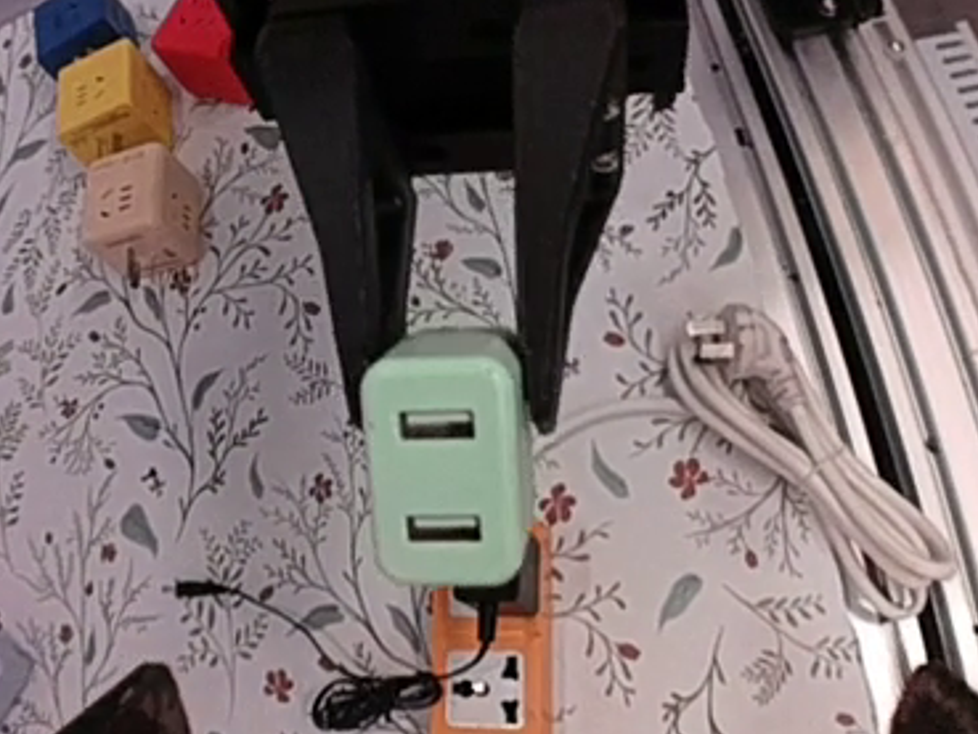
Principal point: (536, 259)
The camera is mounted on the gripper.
**Question:** camera frame (x right, y down, z forward): where is the plug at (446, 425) relative to the fingertip point, in m?
**Answer:** [-0.015, -0.026, 0.052]

**Question:** In m, how far is the orange power strip from the fingertips along x, y and z, given camera axes x right, y down, z forward? Positive values mean it lies in that axis's positive direction from the fingertips.
**Answer:** [-0.019, 0.146, 0.261]

